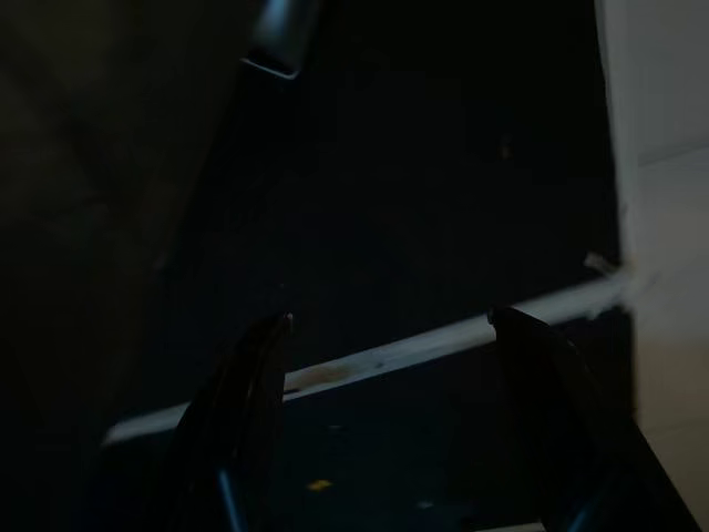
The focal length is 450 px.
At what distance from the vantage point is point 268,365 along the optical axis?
90mm
